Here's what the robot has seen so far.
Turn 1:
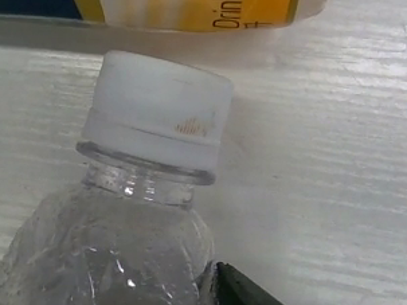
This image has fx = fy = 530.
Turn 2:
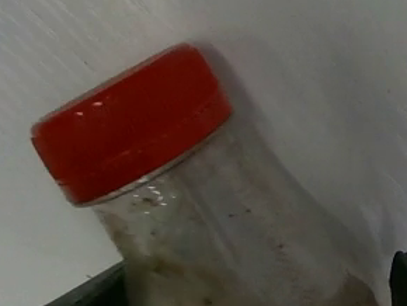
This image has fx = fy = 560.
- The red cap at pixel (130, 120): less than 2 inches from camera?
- No
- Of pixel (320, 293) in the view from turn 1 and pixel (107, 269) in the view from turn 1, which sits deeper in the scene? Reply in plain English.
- Of pixel (320, 293) in the view from turn 1 and pixel (107, 269) in the view from turn 1, the more distant from the viewpoint is pixel (320, 293) in the view from turn 1.
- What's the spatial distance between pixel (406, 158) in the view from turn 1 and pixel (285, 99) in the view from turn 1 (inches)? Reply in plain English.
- Straight-line distance, pixel (406, 158) in the view from turn 1 to pixel (285, 99) in the view from turn 1: 1.5 inches.
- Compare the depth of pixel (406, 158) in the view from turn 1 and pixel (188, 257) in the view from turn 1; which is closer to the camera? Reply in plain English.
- Comparing how far pixel (406, 158) in the view from turn 1 and pixel (188, 257) in the view from turn 1 are from the camera, the nearer is pixel (188, 257) in the view from turn 1.
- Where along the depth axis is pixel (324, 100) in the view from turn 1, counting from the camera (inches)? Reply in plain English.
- The distance between the lens and pixel (324, 100) in the view from turn 1 is 6.3 inches.
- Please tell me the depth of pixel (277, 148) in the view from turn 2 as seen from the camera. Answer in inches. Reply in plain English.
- From the lens, pixel (277, 148) in the view from turn 2 is about 5.7 inches away.
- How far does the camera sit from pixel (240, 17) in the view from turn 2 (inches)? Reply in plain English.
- The range from the camera to pixel (240, 17) in the view from turn 2 is 5.2 inches.
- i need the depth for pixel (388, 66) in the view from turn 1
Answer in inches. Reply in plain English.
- The picture puts pixel (388, 66) in the view from turn 1 at a depth of 6.3 inches.
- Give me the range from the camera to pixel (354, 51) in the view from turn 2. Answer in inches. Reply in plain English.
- The distance from the camera to pixel (354, 51) in the view from turn 2 is 5.1 inches.
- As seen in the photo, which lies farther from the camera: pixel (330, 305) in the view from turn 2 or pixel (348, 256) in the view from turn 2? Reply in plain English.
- Of pixel (330, 305) in the view from turn 2 and pixel (348, 256) in the view from turn 2, the more remote from the camera is pixel (348, 256) in the view from turn 2.
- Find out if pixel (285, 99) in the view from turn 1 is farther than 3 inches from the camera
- Yes
